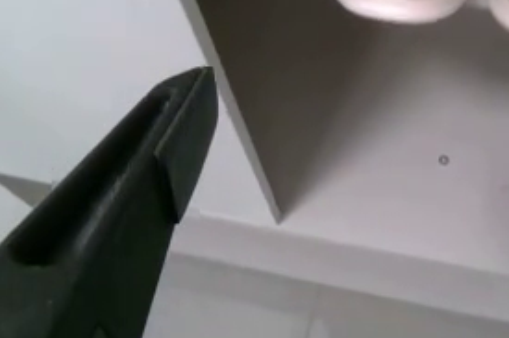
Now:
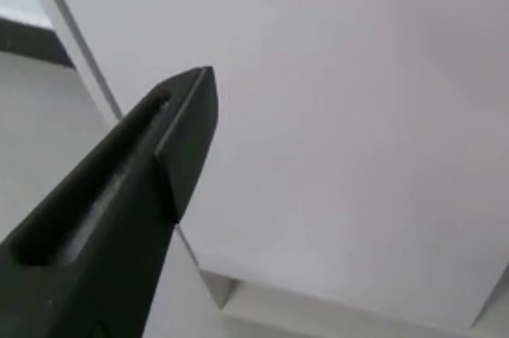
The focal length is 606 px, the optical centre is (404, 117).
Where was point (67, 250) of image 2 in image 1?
on the gripper
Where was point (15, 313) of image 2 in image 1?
on the gripper
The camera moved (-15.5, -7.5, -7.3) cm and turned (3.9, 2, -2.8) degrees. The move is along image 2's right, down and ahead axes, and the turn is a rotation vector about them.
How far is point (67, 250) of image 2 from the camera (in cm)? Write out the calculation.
Match in image 1: it moves with the camera, so can't triangulate
Estimated depth ≈ 7.8 cm
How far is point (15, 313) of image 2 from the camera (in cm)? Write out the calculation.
Match in image 1: it moves with the camera, so can't triangulate
Estimated depth ≈ 6.7 cm
